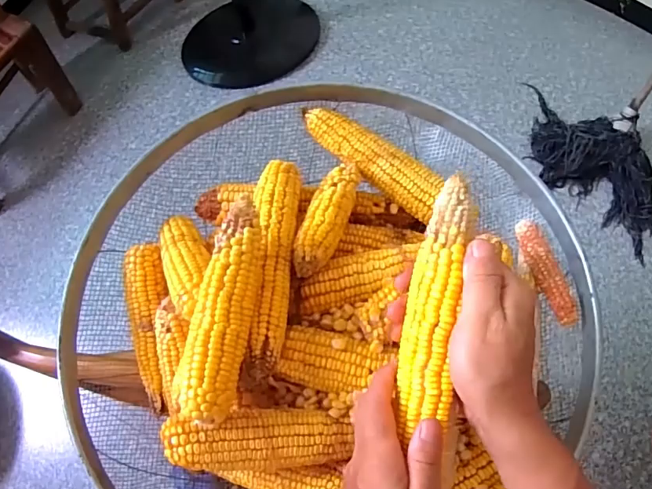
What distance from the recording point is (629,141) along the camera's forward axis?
37.46 inches

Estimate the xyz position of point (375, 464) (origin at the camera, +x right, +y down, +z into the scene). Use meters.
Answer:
(0.028, 0.139, 0.285)

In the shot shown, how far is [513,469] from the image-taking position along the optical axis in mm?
271

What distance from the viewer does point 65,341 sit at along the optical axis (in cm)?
40.4

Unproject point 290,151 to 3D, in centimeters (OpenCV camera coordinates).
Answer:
(-8.1, -20.1, 103.3)

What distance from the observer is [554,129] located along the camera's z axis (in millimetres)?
997

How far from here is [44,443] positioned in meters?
0.816

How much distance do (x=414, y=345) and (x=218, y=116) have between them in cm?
33.6

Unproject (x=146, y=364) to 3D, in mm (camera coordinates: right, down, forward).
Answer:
(-181, 107, 444)

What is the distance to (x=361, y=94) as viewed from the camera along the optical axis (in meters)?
0.511

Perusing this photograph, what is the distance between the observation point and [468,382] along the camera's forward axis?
282 millimetres

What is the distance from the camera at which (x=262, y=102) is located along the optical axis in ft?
1.687

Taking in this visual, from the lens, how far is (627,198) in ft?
3.061
